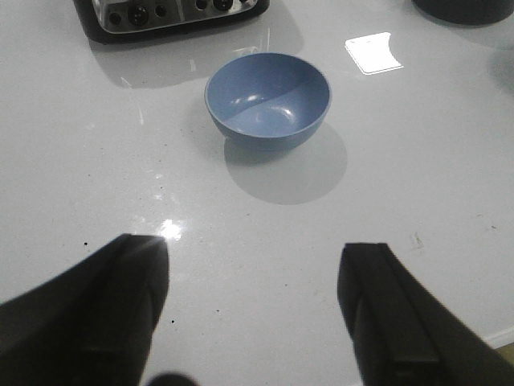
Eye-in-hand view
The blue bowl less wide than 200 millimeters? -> yes
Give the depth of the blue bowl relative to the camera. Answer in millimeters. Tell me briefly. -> Somewhere near 481 millimeters.
